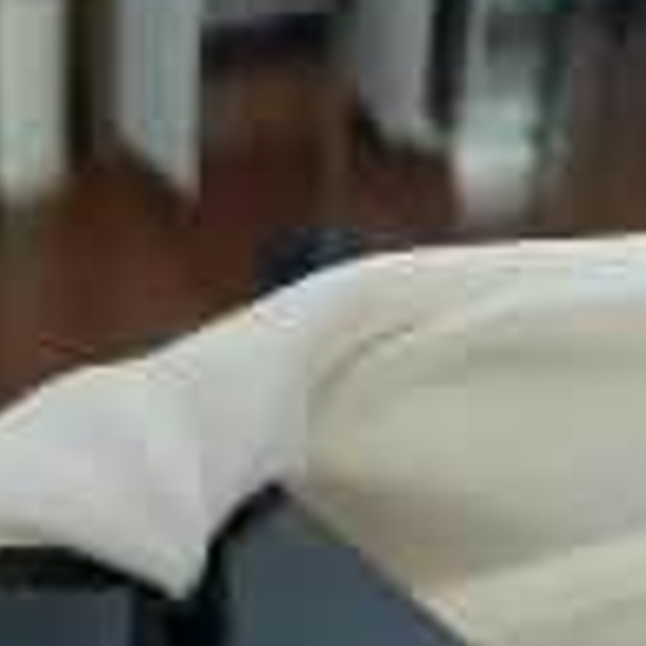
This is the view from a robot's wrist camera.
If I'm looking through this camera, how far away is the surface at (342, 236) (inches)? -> roughly 99.5 inches
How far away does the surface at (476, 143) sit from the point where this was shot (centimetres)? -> roughly 287.4 centimetres
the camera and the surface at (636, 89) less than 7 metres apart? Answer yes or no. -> yes
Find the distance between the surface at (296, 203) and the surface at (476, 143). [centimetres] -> roughly 43.8 centimetres
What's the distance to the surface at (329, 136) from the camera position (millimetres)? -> roughly 2732 millimetres
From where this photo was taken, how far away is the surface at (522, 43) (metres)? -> roughly 3.127 metres
